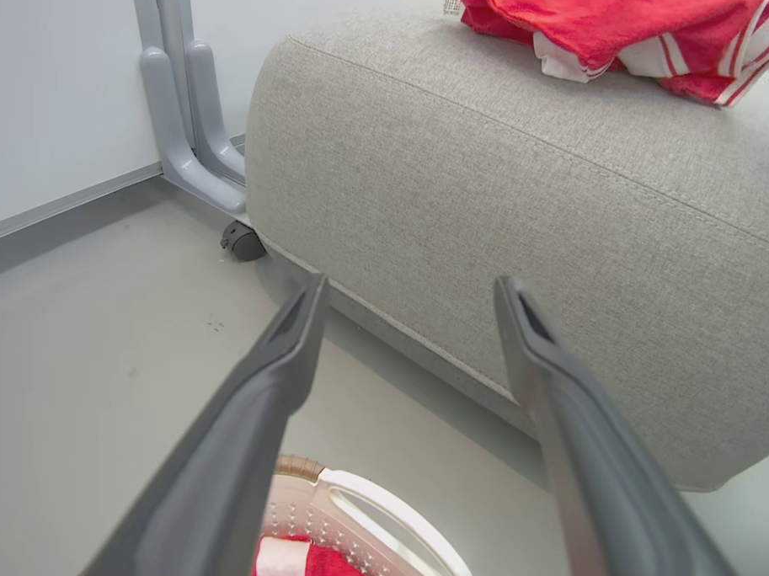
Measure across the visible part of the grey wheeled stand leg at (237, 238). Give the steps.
True span ≈ 5.7 cm
Edge pixels: (226, 227), (257, 258)
Apparent span = √((257 − 226)² + (258 − 227)²) = 44 px
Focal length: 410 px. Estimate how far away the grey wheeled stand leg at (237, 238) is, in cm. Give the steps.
Depth = focal length × true span / apparent span = 410 × 5.7 / 44 = 53.1 cm
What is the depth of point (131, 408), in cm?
39.4
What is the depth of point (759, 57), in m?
0.29
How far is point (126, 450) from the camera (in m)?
0.37
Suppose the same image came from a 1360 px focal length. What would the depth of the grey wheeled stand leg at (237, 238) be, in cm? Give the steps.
Depth = focal length × true span / apparent span = 1360 × 5.7 / 44 = 176.2 cm
